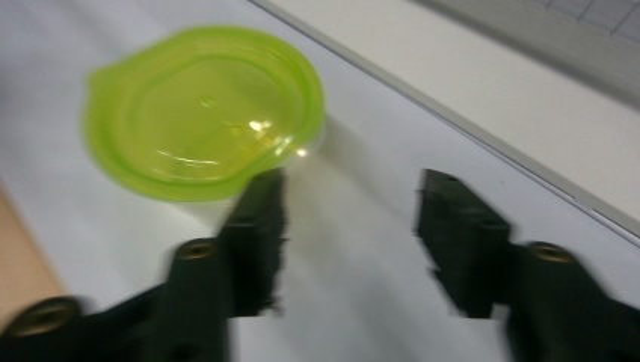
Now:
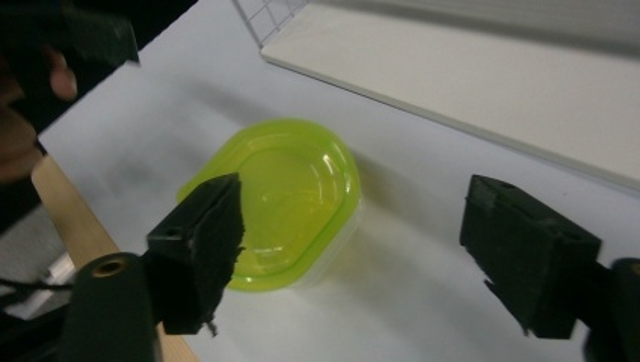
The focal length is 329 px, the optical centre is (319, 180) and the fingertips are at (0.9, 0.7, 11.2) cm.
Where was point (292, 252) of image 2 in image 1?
[220, 171]
